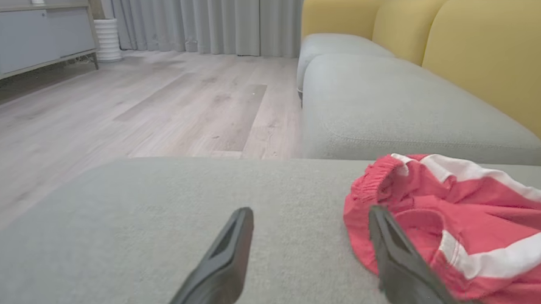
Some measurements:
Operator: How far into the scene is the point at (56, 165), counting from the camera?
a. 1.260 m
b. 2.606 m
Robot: a. 1.260 m
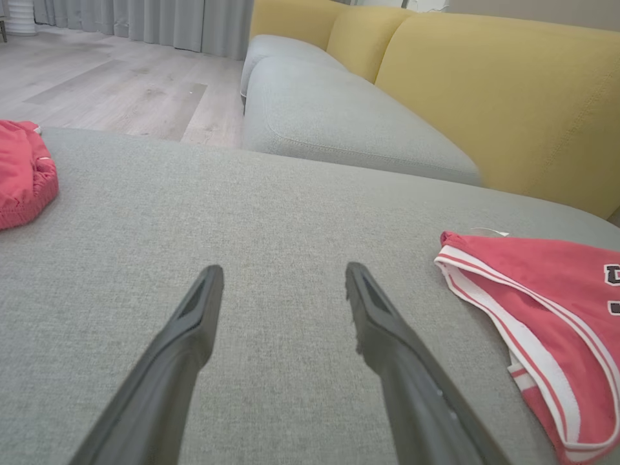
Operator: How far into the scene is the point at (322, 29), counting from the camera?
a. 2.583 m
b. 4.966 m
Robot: a. 2.583 m
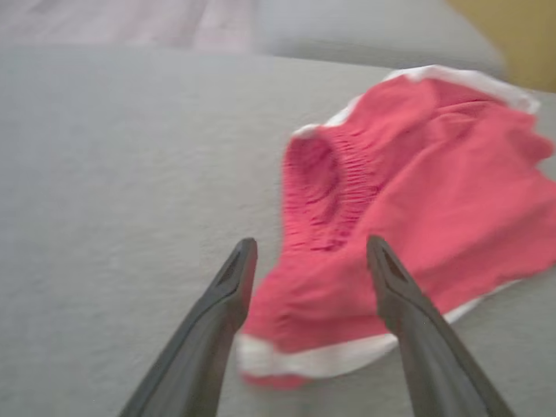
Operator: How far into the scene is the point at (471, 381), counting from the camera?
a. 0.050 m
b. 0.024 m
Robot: a. 0.050 m
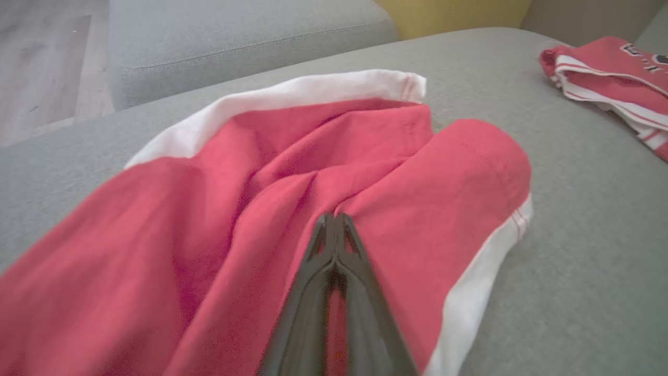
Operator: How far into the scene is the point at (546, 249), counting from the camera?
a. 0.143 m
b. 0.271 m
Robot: a. 0.143 m
